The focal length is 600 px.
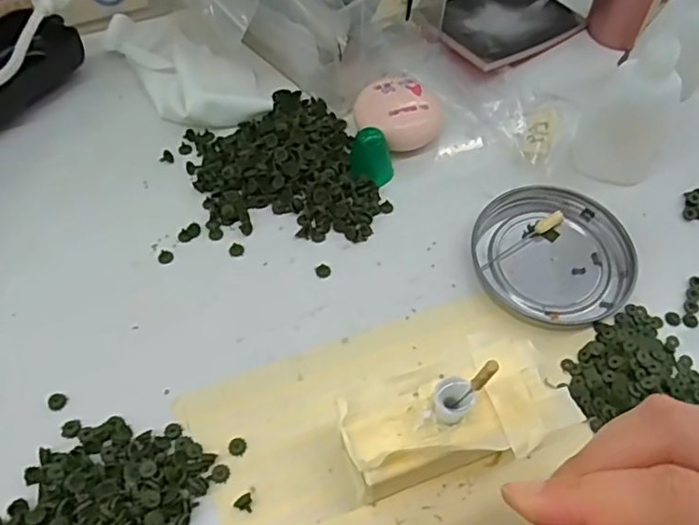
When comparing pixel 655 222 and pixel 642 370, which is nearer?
pixel 642 370

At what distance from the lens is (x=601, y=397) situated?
257mm

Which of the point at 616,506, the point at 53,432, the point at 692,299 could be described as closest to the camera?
the point at 616,506

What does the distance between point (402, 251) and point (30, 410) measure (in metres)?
0.18

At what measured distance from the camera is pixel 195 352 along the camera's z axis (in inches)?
10.98

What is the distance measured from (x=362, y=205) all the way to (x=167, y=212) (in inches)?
3.97

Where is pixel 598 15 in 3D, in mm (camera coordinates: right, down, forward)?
(161, -160, 382)

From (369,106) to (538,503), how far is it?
0.23 meters

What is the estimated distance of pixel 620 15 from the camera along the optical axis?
368 millimetres

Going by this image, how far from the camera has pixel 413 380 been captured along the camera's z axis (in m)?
0.23

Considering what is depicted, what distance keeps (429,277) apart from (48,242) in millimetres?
192

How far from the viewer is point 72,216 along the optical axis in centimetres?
32.2

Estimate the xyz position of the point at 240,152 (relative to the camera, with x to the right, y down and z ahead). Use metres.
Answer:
(-0.058, -0.058, 0.327)

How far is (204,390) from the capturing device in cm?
26.9

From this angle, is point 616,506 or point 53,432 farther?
point 53,432

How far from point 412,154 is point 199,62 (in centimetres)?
13.8

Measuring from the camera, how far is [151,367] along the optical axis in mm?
275

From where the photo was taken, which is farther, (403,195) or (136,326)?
(403,195)

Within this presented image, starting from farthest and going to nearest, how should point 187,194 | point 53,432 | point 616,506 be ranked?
1. point 187,194
2. point 53,432
3. point 616,506

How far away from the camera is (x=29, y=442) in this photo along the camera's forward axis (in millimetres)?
255

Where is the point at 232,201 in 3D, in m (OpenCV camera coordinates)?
(-0.060, -0.031, 0.315)

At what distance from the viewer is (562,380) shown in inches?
10.47
